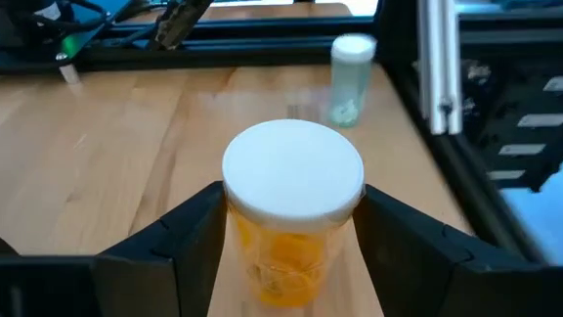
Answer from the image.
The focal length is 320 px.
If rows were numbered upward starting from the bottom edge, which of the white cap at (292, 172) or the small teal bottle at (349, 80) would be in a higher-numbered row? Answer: The small teal bottle
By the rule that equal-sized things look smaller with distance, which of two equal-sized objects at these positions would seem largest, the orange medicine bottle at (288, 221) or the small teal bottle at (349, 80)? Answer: The orange medicine bottle
